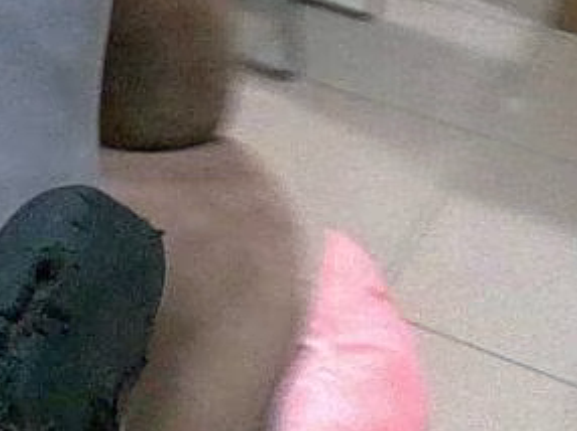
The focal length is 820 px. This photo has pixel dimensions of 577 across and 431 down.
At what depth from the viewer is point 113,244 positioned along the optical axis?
9.2 cm

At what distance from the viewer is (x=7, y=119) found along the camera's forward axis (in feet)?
1.03

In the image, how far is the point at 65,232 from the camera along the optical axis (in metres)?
0.09

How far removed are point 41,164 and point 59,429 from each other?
0.903 ft

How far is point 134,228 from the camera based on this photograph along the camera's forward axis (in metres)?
0.10

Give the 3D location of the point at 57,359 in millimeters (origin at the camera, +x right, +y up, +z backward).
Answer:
(-20, -12, -74)

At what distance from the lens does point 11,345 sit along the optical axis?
0.07 meters

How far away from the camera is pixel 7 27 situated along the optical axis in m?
0.30

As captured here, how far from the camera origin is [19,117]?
31.9cm

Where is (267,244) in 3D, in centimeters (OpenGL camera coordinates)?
(-1.8, -2.7, -77.8)

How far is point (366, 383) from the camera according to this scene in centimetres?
72.3

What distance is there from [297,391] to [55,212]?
62.2 centimetres

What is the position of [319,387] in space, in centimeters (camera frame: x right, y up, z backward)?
(2.7, -14.4, -69.8)

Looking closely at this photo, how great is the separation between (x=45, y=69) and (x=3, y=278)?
26.1cm

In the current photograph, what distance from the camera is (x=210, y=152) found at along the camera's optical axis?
901 millimetres
